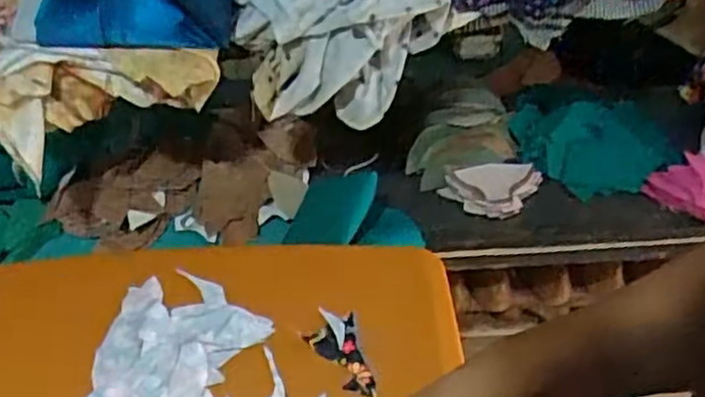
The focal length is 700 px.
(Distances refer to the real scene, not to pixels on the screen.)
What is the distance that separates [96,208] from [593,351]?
2.136 feet

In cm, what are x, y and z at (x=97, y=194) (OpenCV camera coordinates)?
(-31.2, -0.5, 83.7)

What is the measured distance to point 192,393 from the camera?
59.1 cm

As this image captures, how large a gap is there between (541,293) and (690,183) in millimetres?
257

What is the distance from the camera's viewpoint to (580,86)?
0.994 metres

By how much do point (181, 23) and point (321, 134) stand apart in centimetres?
28.7

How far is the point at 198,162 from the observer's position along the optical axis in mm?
899

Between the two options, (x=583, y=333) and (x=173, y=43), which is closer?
(x=583, y=333)

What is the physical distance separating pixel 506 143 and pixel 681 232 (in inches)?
8.46

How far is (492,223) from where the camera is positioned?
0.813 meters

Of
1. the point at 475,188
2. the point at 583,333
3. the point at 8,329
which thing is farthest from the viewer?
the point at 475,188

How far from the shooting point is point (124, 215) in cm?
83.4

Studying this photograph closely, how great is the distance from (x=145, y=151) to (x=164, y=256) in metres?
0.243

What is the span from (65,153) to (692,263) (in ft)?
2.524

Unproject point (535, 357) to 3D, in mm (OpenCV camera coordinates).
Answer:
(83, 73, 331)

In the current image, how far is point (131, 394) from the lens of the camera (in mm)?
591

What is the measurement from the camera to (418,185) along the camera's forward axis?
86.7 cm

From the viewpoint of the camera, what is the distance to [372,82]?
67.7 cm

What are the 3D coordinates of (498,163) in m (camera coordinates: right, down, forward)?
(0.175, -0.042, 0.873)

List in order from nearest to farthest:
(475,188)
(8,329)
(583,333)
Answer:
1. (583,333)
2. (8,329)
3. (475,188)

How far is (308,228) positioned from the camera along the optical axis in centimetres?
81.8

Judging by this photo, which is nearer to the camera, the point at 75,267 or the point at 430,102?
the point at 75,267

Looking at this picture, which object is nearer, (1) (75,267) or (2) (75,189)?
(1) (75,267)
